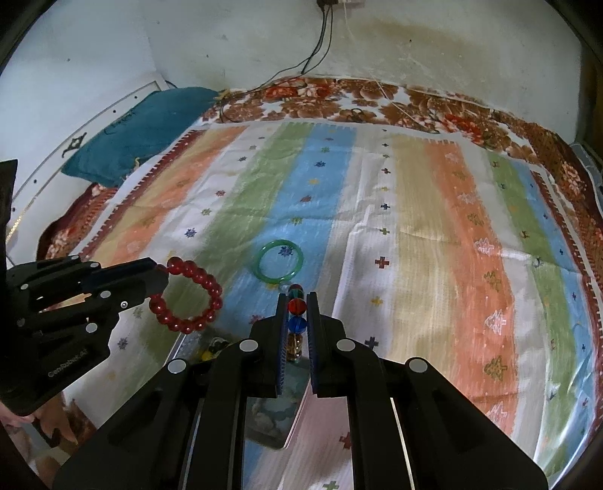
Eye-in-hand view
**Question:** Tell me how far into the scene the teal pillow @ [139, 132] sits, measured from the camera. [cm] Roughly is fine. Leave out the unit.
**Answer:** 60

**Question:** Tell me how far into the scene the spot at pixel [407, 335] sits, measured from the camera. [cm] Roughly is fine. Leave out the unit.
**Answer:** 24

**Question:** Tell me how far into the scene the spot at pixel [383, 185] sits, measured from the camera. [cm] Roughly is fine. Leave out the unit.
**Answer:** 41

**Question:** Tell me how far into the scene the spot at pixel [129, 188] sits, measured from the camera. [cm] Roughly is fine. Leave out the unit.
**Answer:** 54

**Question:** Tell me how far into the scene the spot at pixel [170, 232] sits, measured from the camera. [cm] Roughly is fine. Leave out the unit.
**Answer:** 40

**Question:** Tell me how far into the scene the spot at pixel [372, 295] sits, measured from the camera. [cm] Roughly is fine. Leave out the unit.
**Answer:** 28

